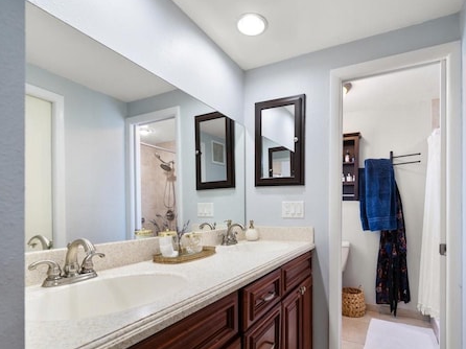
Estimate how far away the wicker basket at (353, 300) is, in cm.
261.9
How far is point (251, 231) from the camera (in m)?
1.835
